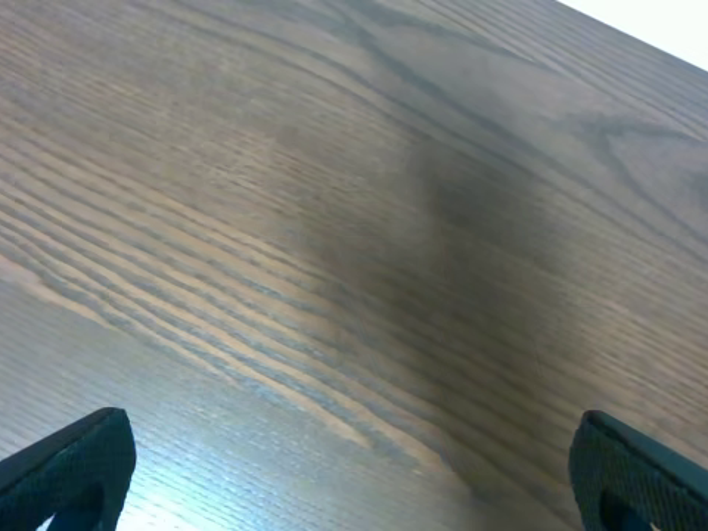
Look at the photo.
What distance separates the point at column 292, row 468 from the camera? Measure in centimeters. It's 25.0 centimeters away.
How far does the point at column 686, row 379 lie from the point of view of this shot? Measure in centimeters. Its depth is about 29.4 centimeters.
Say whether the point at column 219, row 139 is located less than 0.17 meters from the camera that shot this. No.
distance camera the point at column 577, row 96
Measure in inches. 13.4 inches or so.
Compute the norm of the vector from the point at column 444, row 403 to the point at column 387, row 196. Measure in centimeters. Around 12.7 centimeters, point to point.
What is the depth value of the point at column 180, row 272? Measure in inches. I'd estimate 10.6 inches.
